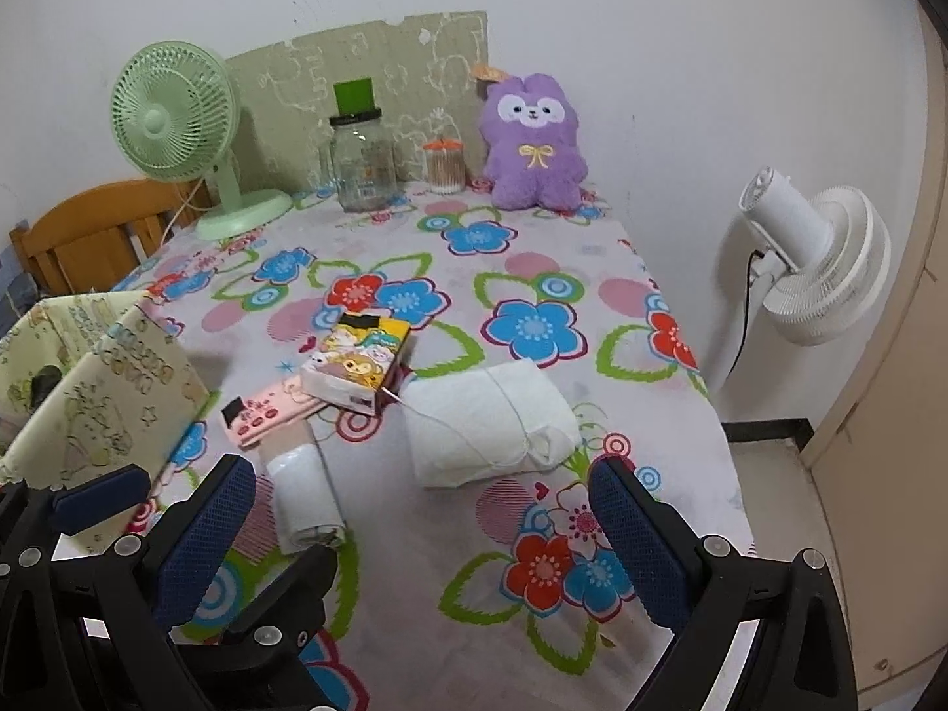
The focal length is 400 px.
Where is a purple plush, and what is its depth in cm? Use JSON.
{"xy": [532, 141], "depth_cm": 45.0}
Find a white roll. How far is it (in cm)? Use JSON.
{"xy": [303, 495], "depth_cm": 19.2}
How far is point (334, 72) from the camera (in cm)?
53.3
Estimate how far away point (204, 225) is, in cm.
56.2
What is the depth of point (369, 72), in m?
0.529
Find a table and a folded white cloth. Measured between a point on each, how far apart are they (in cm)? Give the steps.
Table: at (555, 649), depth: about 12.9 cm
Folded white cloth: at (487, 426), depth: about 19.8 cm
Offset across the image: about 9.2 cm
Depth offset = 19.8 - 12.9 = 6.9 cm
Straight-line distance = sqrt(offset across the image^2 + depth offset^2) = sqrt(9.2^2 + 6.9^2) = 11.5 cm
